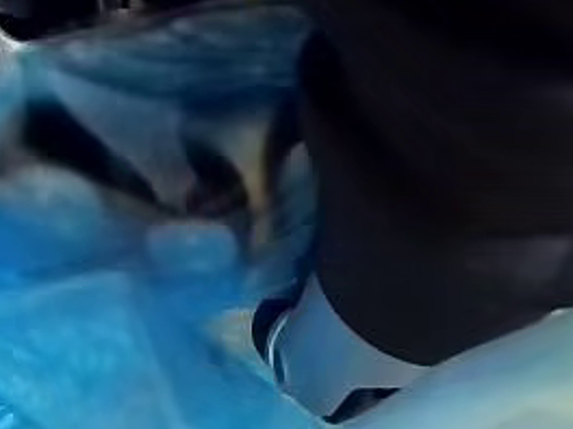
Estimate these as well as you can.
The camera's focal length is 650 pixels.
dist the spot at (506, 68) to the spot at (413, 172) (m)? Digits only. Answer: 0.020
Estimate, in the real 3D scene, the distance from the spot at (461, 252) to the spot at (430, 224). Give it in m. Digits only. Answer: 0.006
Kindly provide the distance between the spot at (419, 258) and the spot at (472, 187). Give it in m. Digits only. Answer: 0.013
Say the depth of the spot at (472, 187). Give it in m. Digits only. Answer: 0.079
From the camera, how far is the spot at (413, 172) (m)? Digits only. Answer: 0.087
